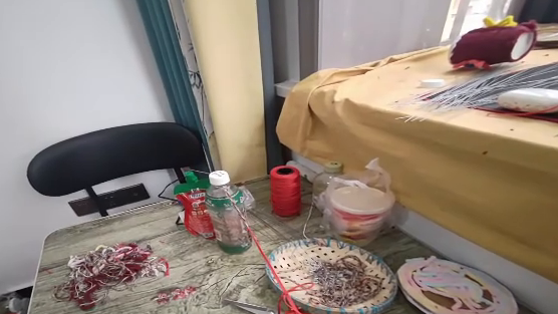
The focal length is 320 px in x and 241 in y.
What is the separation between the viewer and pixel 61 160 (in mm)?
686

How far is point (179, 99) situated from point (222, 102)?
0.685ft

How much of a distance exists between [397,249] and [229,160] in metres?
0.436

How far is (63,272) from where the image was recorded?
51.6 cm

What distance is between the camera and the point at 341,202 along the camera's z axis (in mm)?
532

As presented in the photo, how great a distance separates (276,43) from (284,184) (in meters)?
0.405

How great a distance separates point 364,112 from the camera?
52.2cm

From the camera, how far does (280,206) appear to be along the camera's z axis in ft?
2.191

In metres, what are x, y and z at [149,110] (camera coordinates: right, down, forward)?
(-0.362, -0.176, 0.861)

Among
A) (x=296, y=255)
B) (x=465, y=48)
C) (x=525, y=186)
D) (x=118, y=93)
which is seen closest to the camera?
(x=525, y=186)

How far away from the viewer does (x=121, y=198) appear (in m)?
0.996

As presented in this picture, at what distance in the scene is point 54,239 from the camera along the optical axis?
622 millimetres

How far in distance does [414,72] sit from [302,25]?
0.754 feet

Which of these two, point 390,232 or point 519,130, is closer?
point 519,130

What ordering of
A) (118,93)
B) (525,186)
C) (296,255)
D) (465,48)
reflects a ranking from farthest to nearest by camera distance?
(118,93)
(465,48)
(296,255)
(525,186)

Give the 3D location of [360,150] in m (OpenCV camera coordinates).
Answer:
(0.127, -0.012, 0.565)

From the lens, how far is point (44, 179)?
0.692m

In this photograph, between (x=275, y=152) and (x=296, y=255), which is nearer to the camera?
(x=296, y=255)

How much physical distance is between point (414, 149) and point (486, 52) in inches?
11.45

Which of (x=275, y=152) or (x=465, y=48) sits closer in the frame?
(x=465, y=48)

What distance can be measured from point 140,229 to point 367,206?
1.541ft

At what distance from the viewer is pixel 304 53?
660 mm

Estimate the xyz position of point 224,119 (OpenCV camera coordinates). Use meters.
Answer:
(-0.122, -0.113, 0.716)
